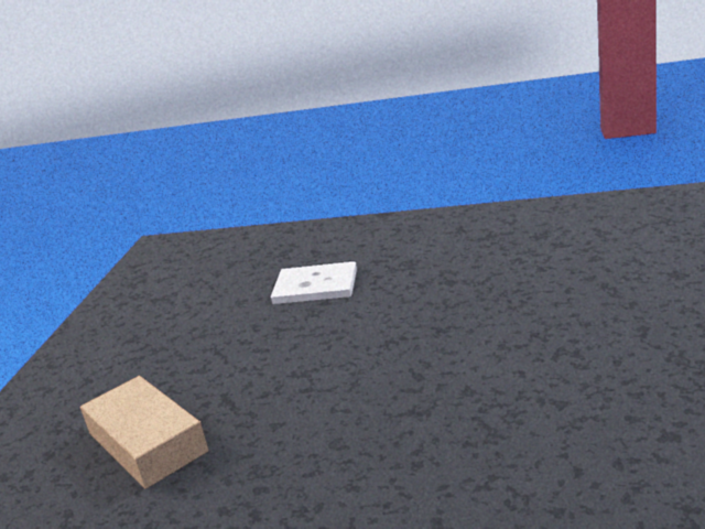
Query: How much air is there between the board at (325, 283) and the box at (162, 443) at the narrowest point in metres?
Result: 0.186
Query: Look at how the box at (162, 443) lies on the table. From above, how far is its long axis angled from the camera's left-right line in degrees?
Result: 49
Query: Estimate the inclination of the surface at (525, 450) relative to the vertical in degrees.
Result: 90
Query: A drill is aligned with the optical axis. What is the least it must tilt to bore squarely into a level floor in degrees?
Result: 65
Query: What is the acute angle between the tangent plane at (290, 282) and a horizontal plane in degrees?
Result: 0
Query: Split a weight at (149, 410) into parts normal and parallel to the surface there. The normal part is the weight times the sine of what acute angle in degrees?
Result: 90
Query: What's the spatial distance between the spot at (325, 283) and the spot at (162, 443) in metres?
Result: 0.295
